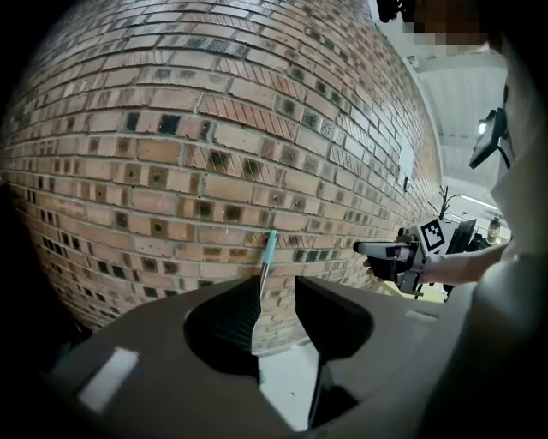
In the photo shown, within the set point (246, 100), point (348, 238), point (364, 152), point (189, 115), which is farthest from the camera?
point (348, 238)

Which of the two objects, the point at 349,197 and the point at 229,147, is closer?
the point at 229,147

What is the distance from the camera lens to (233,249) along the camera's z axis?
13.72 inches

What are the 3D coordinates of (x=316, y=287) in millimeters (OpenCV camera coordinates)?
(27, 48, 78)

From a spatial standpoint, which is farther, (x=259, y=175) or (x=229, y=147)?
(x=259, y=175)

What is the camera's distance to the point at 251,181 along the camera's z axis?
31.0 cm

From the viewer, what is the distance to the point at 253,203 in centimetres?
32.9

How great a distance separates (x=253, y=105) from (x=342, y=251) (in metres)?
0.632

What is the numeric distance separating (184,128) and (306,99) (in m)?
0.324

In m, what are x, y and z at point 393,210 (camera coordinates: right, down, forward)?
(0.753, -0.038, 0.654)

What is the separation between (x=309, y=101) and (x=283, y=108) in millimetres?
90

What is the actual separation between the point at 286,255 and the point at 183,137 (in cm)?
44.1

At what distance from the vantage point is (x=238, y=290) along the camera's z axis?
6.9 cm

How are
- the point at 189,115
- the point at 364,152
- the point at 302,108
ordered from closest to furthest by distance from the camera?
the point at 189,115 < the point at 302,108 < the point at 364,152

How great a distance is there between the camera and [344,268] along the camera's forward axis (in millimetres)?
609

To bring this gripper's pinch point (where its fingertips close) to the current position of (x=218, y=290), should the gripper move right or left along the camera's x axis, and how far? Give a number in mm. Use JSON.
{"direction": "left", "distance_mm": 40}

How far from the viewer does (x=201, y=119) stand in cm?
22.3

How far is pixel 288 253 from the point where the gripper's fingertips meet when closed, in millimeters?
325

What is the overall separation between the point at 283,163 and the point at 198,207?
24.3 centimetres

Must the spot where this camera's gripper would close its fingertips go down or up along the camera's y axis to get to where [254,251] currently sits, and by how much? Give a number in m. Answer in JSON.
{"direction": "down", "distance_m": 0.052}

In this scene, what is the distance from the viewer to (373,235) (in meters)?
0.628

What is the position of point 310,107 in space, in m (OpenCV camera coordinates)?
(0.099, -0.309, 0.295)

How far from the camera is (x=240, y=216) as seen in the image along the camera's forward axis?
328 millimetres

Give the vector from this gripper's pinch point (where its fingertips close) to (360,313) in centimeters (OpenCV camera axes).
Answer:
(2.9, -1.1, -6.8)

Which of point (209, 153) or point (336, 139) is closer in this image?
point (209, 153)

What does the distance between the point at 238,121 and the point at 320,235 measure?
17.07 inches

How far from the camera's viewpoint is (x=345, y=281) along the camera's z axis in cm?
66.9
